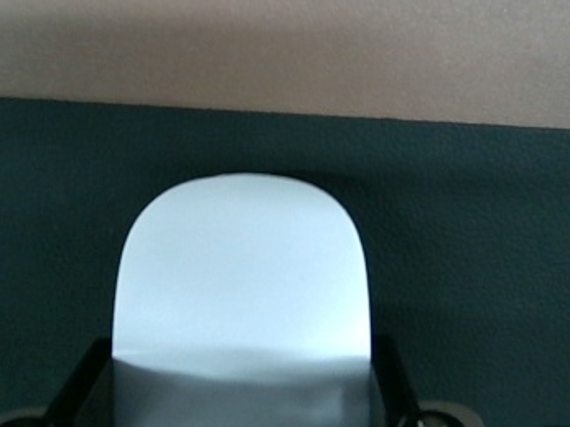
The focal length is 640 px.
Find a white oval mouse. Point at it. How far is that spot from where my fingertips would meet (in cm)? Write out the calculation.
Where the fingertips would meet: pixel (245, 365), depth ≈ 16.4 cm
White oval mouse: pixel (241, 327), depth ≈ 14.3 cm
Forward = object depth − fingertip depth = 14.3 − 16.4 = -2.1 cm
Right of the fingertips ≈ 0.1 cm
Down from the fingertips ≈ -1.7 cm
Total distance = √(forward² + right² + down²) = √((-2.1)² + 0.1² + (-1.7)²) = 2.7 cm
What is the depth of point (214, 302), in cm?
14.4
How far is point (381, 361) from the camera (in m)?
0.14
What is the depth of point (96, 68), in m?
0.16
